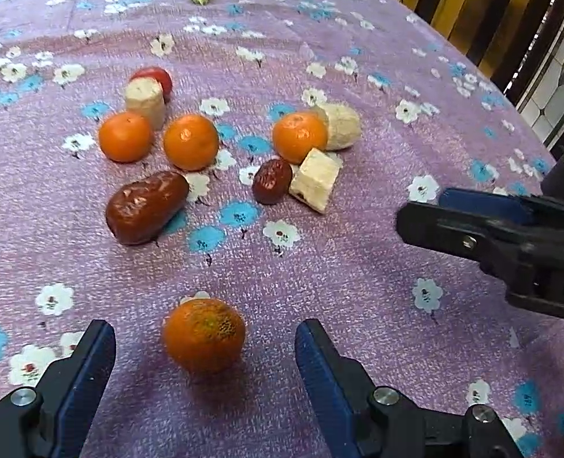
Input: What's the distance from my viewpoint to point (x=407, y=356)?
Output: Approx. 17.8 centimeters.
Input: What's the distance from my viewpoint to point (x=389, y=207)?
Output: Approx. 24.1 centimeters.
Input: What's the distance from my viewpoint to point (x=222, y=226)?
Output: Approx. 19.4 centimeters.
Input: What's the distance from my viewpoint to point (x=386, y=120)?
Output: Approx. 28.9 centimeters.
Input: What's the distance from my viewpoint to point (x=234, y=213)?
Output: Approx. 20.1 centimeters.
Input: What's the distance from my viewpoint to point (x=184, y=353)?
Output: Approx. 12.9 centimeters.
